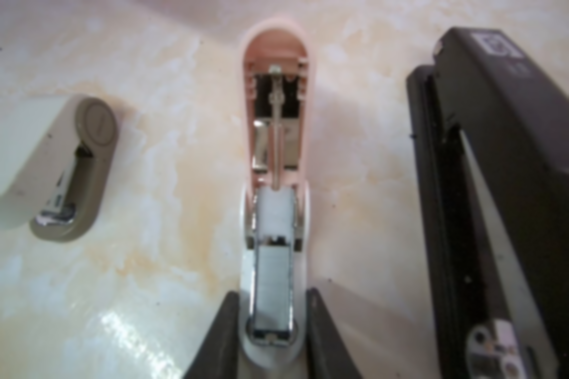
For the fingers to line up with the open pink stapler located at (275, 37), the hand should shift 0.3 cm right.
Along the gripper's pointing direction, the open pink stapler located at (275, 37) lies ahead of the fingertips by 0.7 cm.
